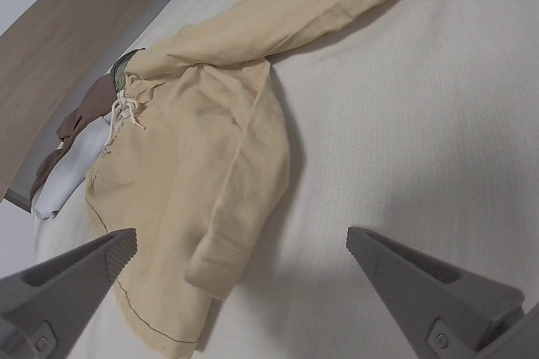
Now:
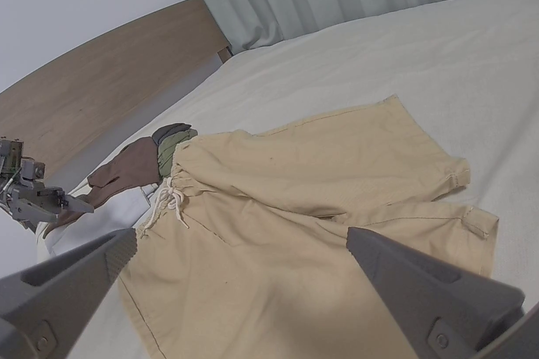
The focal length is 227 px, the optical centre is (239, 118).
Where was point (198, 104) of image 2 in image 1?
[153, 32]
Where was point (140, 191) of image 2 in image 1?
[102, 120]
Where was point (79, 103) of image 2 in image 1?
[36, 70]
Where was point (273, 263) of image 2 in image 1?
[220, 112]
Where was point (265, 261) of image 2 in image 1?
[211, 114]
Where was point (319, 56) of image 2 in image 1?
out of view
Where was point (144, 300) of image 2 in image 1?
[108, 212]
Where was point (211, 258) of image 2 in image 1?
[163, 141]
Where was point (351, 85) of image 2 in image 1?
out of view
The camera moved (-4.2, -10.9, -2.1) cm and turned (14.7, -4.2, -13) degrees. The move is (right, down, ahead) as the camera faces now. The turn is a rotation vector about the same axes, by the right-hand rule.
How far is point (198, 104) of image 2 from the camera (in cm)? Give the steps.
In image 1: (153, 32)
Lens distortion: too large to triangulate
Depth ≈ 89.4 cm
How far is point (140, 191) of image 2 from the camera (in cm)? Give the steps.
In image 1: (102, 120)
Lens distortion: too large to triangulate
Depth ≈ 46.8 cm
